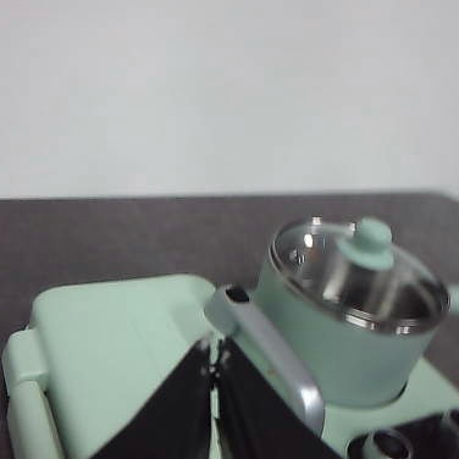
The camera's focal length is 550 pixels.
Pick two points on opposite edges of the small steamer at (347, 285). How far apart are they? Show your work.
Actual size: about 16.2 cm
Edge pixels: (288, 223), (418, 360)
Size in pixels = sqrt((418 - 288)^2 + (360 - 223)^2) = 189 px
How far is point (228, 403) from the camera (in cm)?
9.4
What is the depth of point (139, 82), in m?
0.752
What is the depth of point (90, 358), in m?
0.398
